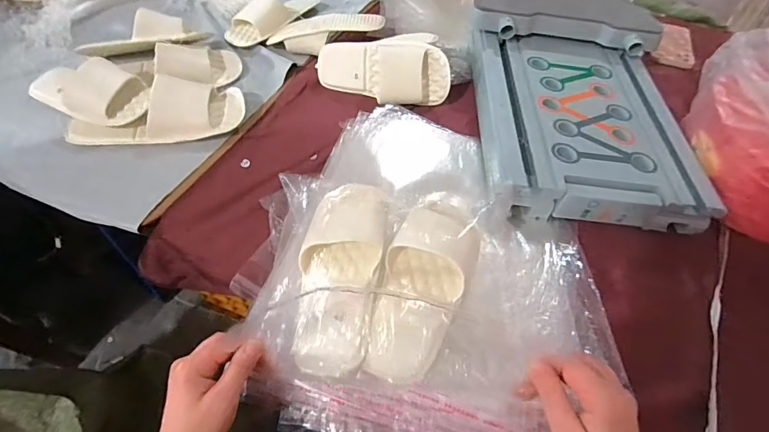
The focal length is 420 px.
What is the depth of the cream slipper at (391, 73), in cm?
72.7
